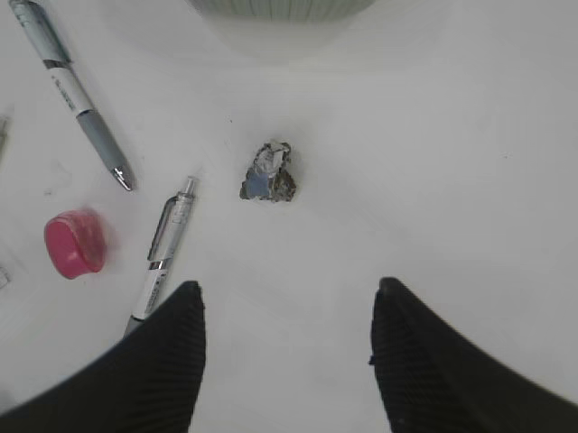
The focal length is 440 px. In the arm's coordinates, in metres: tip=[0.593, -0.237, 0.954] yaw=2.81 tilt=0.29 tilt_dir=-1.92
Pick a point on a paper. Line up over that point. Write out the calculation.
Paper: at (268, 174)
Going straight down, the gripper lands at: (279, 203)
Gap right in the picture ≈ -0.007 m
Gap up in the picture ≈ 0.022 m
Picture right, in the arm's axes = (cos(yaw), sin(yaw)) = (cos(2.81), sin(2.81)) = (-0.946, 0.326)
Picture up, in the arm's axes = (-sin(yaw), cos(yaw)) = (-0.326, -0.946)
Move = gap right · picture right + gap up · picture up = -0.007 · (-0.946, 0.326) + 0.022 · (-0.326, -0.946) = (-0.001, -0.023) m
Goal = tip + move = (0.593, -0.237) + (-0.001, -0.023) = (0.592, -0.260) m
Length of the move = √((-0.001)² + (-0.023)²) = 0.023 m
Lined up before the move (within 0.02 m)? 0.023 ≥ 0.02, so no
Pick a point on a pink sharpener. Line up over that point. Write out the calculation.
Pink sharpener: at (75, 244)
Going straight down, the gripper lands at: (279, 203)
Gap right in the picture ≈ -0.117 m
Gap up in the picture ≈ -0.018 m
Picture right, in the arm's axes = (cos(yaw), sin(yaw)) = (cos(2.81), sin(2.81)) = (-0.946, 0.326)
Picture up, in the arm's axes = (-sin(yaw), cos(yaw)) = (-0.326, -0.946)
Move = gap right · picture right + gap up · picture up = -0.117 · (-0.946, 0.326) + (-0.018) · (-0.326, -0.946) = (0.117, -0.021) m
Goal = tip + move = (0.593, -0.237) + (0.117, -0.021) = (0.710, -0.258) m
Length of the move = √(0.117² + (-0.021)²) = 0.119 m
Lined up before the move (within 0.02 m)? 0.119 ≥ 0.02, so no
